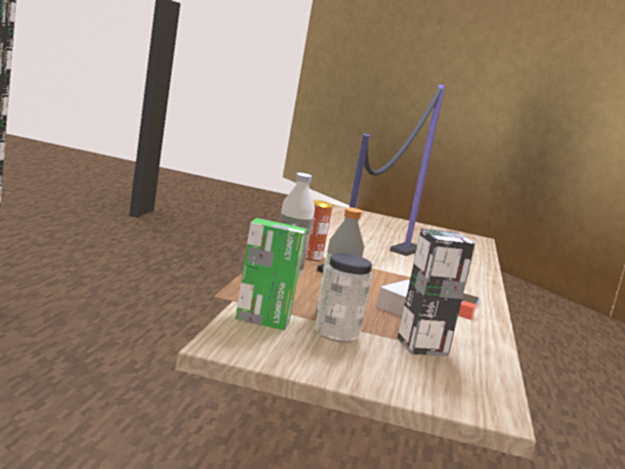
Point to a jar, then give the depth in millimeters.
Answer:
[344, 297], 1186 millimeters

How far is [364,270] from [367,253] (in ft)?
2.079

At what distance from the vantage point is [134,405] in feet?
7.576

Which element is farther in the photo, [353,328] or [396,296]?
[396,296]

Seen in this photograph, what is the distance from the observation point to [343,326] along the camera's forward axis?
1.198 meters

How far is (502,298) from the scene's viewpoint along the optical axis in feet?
5.374

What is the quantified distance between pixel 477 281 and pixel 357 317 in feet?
2.049

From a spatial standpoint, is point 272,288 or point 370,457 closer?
point 272,288

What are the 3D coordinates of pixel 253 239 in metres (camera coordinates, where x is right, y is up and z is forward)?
(-0.097, -0.009, 1.194)

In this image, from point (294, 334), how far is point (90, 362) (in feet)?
5.060

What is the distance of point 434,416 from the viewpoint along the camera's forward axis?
39.69 inches

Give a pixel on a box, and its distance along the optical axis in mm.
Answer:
[270, 274], 1202 mm

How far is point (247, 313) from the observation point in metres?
1.223

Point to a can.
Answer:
(318,230)

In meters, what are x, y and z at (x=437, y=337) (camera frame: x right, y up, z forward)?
(0.212, -0.174, 1.217)

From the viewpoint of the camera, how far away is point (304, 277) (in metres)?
1.524

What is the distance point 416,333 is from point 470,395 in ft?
0.493

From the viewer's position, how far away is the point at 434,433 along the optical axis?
1.012m

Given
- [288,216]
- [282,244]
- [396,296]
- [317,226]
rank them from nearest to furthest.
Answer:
[282,244]
[396,296]
[288,216]
[317,226]

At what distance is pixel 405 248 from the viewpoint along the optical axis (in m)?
1.873
